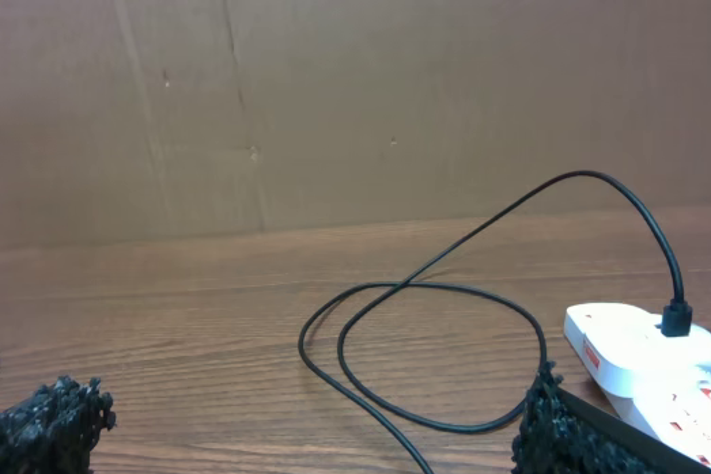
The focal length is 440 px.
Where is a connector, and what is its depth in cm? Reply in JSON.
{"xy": [679, 311], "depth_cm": 26.6}
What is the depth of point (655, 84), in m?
0.518
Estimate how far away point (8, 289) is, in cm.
59.2
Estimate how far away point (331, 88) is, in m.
0.566
